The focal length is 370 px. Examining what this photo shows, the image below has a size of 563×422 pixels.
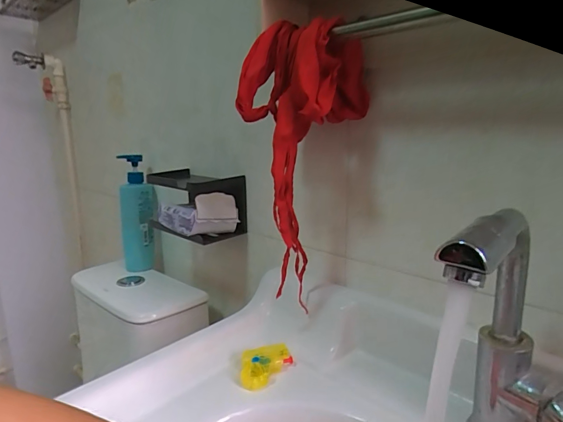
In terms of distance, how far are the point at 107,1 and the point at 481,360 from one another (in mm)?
1124

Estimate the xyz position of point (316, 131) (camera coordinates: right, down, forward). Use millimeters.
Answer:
(51, -115, 544)

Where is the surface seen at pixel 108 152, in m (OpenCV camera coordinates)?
(-0.534, -0.181, 1.152)

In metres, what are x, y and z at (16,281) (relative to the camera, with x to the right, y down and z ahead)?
(-1.058, 0.282, 1.488)

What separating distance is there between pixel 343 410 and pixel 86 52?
3.815 feet

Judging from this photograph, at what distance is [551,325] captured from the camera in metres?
0.387

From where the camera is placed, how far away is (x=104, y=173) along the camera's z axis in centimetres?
120.6

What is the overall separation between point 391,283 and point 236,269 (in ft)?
1.107

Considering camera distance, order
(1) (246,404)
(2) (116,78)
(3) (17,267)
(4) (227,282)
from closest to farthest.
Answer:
(1) (246,404) < (4) (227,282) < (2) (116,78) < (3) (17,267)

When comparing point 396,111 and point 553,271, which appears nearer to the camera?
point 553,271

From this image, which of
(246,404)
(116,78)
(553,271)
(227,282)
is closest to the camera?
(553,271)

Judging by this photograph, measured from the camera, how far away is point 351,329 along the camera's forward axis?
0.515m

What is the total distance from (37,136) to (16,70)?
0.751ft

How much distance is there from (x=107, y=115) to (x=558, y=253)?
1.117 m

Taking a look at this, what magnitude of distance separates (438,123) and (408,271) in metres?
0.190

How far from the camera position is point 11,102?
1.364 m

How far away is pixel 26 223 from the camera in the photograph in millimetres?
1471

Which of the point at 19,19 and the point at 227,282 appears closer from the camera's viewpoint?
the point at 227,282

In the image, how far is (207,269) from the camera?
0.808 metres

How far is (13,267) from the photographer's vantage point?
149.2 centimetres

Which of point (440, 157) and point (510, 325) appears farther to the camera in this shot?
point (440, 157)

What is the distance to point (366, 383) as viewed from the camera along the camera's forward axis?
456 millimetres

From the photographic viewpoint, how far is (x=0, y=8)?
124.2cm
